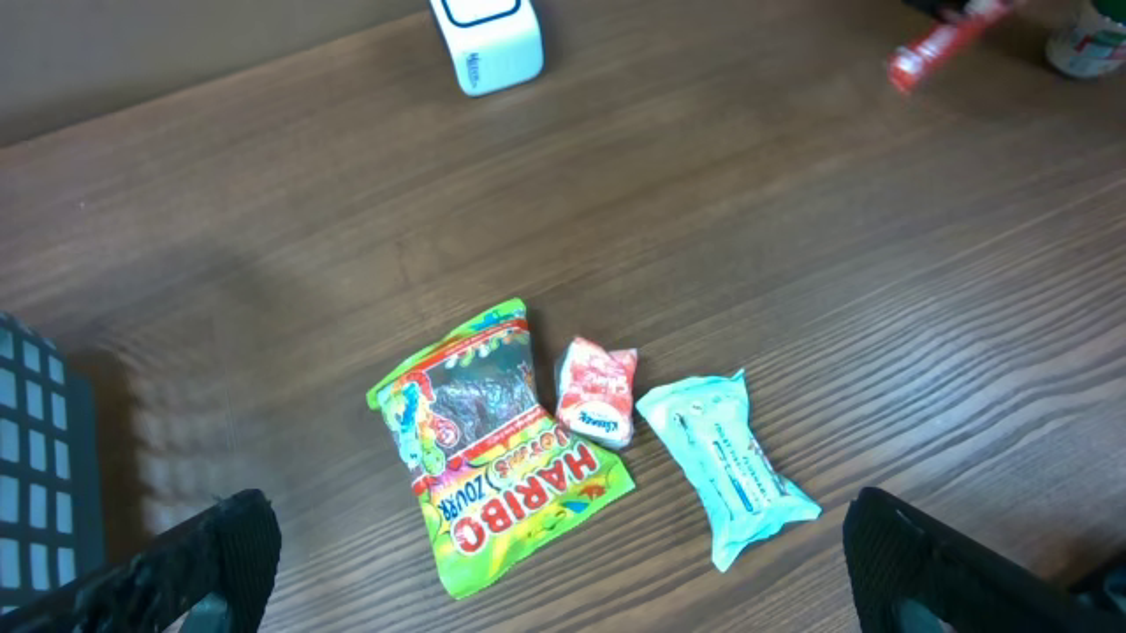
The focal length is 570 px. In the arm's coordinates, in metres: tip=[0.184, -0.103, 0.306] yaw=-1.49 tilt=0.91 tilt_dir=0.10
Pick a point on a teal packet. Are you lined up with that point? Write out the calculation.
Teal packet: pixel (694, 410)
Spot straight below the gripper: (575, 577)
Gap right in the image ≈ 0.084 m
Gap up in the image ≈ 0.108 m
Image right, in the arm's axes = (cos(yaw), sin(yaw)) = (cos(-1.49), sin(-1.49)) = (0.081, -0.997)
Image up, in the arm's axes = (-sin(yaw), cos(yaw)) = (0.997, 0.081)
Move = gap right · image right + gap up · image up = 0.084 · (0.081, -0.997) + 0.108 · (0.997, 0.081) = (0.114, -0.075) m
New position = tip + move = (0.184, -0.103) + (0.114, -0.075) = (0.298, -0.178) m
Length of the move = √(0.114² + (-0.075)²) = 0.136 m
Lined up (within 0.02 m)? 0.136 ≥ 0.02, so no
